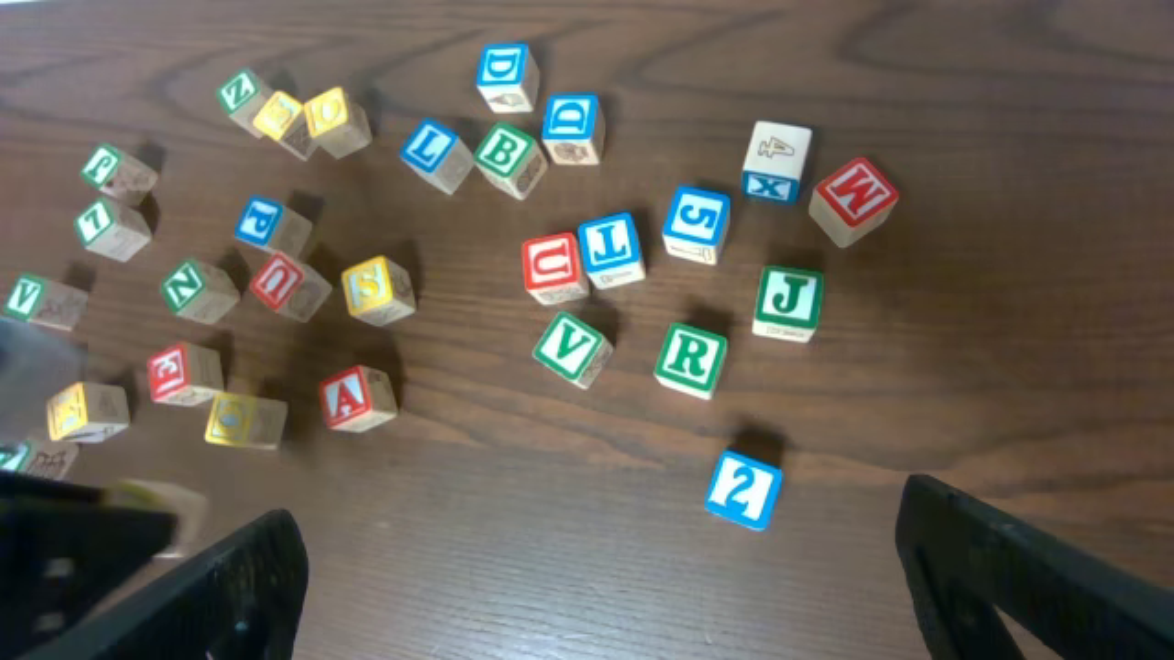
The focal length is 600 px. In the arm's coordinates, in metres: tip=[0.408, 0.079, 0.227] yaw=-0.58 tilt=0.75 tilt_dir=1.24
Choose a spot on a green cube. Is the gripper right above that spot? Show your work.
Green cube: at (690, 360)
Going straight down, the gripper lands at: (681, 520)
Gap right in the picture ~ 0.010 m
Gap up in the picture ~ 0.077 m
Picture right, in the arm's axes = (cos(yaw), sin(yaw)) = (cos(-0.58), sin(-0.58)) = (0.836, -0.548)
Picture up, in the arm's axes = (-sin(yaw), cos(yaw)) = (0.548, 0.836)
Move = gap right * picture right + gap up * picture up = 0.010 * (0.836, -0.548) + 0.077 * (0.548, 0.836) = (0.051, 0.059) m
Goal = tip + move = (0.408, 0.079) + (0.051, 0.059) = (0.459, 0.138) m
Length of the move = sqrt(0.051**2 + 0.059**2) = 0.078 m
Lined up (within 0.02 m)? 0.078 >= 0.02, so no
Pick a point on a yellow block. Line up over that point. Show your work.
Yellow block: at (279, 112)
Going straight down, the gripper lands at: (681, 520)
Gap right in the picture ~ -0.259 m
Gap up in the picture ~ 0.263 m
Picture right, in the arm's axes = (cos(yaw), sin(yaw)) = (cos(-0.58), sin(-0.58)) = (0.836, -0.548)
Picture up, in the arm's axes = (-sin(yaw), cos(yaw)) = (0.548, 0.836)
Move = gap right * picture right + gap up * picture up = -0.259 * (0.836, -0.548) + 0.263 * (0.548, 0.836) = (-0.072, 0.362) m
Goal = tip + move = (0.408, 0.079) + (-0.072, 0.362) = (0.336, 0.441) m
Length of the move = sqrt((-0.072)**2 + 0.362**2) = 0.369 m
Lined up already (within 0.02 m)? 0.369 >= 0.02, so no
